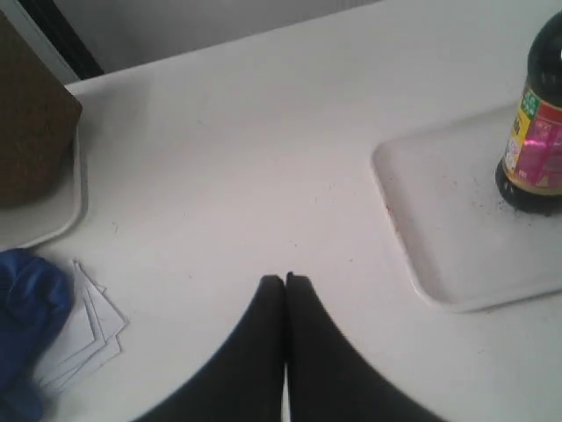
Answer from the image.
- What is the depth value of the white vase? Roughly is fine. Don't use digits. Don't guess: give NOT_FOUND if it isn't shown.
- NOT_FOUND
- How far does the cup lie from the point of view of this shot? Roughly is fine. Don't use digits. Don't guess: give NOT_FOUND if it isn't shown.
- NOT_FOUND
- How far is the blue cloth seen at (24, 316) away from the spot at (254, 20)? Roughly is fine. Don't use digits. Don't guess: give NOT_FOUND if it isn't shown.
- thirty-two inches
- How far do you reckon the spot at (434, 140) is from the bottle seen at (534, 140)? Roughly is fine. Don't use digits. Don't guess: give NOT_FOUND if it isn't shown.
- five inches
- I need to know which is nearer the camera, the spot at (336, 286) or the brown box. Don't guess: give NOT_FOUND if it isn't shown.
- the spot at (336, 286)
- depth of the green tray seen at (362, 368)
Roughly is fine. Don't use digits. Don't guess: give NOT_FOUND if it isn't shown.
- NOT_FOUND
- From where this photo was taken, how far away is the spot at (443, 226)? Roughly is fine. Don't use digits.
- sixteen inches
